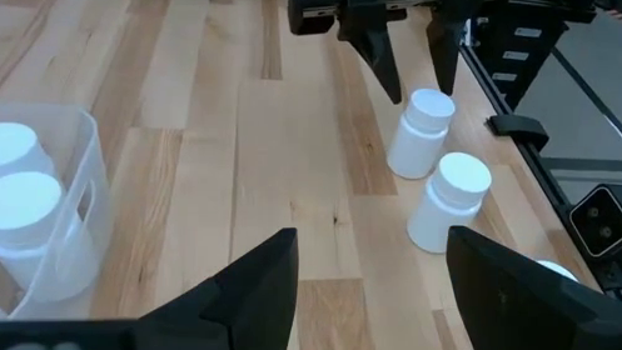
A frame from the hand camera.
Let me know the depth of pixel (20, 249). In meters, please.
0.203 m
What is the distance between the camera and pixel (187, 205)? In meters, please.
0.304 m
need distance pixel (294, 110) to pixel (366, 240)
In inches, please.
6.1 in
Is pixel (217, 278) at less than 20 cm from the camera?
Yep
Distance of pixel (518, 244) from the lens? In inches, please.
12.2 in
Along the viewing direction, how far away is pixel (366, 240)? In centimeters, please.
29.9 cm
